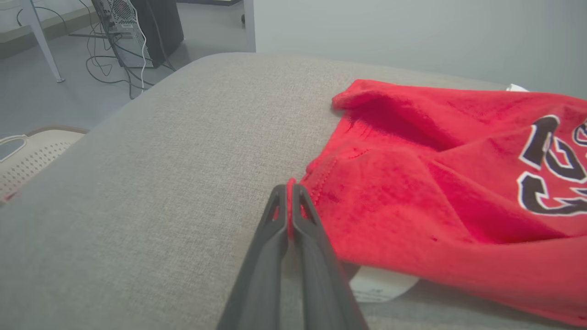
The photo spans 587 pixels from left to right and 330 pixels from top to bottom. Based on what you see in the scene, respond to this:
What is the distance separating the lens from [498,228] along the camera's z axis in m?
0.129

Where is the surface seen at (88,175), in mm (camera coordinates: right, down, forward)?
(-171, -1, 181)

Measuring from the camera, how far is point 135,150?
0.198 meters

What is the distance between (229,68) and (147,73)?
1137mm

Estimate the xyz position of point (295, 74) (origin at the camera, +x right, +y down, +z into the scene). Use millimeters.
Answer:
(1, -136, 298)

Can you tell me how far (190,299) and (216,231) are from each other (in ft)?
0.133

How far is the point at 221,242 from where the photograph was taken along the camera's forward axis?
0.465 ft

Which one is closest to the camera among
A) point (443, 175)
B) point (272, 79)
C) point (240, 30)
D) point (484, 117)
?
point (443, 175)

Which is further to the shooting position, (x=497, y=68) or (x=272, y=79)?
(x=497, y=68)

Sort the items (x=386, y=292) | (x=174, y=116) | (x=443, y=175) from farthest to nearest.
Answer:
(x=174, y=116) > (x=443, y=175) > (x=386, y=292)

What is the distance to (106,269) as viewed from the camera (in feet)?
0.436

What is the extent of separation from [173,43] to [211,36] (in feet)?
1.175

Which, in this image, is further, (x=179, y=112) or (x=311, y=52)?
(x=311, y=52)

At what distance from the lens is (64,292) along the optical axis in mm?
126

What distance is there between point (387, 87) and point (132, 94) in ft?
3.990

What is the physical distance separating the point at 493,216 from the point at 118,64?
1712mm

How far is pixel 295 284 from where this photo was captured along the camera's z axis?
126mm

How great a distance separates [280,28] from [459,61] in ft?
1.564

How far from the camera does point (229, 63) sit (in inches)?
12.77

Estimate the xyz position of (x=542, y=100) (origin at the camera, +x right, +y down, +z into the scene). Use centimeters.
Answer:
(23.1, -7.1, 19.7)

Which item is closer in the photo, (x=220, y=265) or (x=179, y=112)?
(x=220, y=265)

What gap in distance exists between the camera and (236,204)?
0.521 feet

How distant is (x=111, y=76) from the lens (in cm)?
115.3
